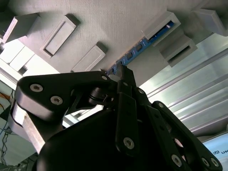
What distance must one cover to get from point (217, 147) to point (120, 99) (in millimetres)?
233

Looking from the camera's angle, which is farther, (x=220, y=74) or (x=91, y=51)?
(x=220, y=74)

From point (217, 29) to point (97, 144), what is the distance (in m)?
0.151

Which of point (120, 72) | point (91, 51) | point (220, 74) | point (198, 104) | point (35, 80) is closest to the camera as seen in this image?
point (35, 80)

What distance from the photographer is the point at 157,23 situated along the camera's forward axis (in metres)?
0.153

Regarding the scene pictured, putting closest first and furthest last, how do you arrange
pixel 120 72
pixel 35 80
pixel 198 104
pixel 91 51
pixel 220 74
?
pixel 35 80 → pixel 120 72 → pixel 91 51 → pixel 220 74 → pixel 198 104

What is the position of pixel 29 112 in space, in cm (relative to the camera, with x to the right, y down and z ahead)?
(-4.6, 1.5, 7.6)

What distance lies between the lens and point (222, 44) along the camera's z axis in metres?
0.182

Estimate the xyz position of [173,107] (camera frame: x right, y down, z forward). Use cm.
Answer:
(10.3, 4.0, 24.2)

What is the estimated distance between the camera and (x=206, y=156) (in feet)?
0.284

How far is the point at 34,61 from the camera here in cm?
20.8

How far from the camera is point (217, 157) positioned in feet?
0.805

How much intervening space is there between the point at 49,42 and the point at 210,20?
0.579 ft

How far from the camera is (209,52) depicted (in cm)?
18.8

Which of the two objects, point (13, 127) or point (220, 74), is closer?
point (13, 127)

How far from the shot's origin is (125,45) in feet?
0.599

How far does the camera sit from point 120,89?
4.47 inches

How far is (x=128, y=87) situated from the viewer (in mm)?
123

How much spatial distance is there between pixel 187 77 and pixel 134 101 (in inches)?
5.69

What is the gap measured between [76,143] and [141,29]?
151 mm

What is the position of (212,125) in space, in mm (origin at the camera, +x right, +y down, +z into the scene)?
(184, 77, 261)

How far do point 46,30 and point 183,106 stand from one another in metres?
0.239

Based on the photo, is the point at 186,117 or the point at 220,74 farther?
the point at 186,117
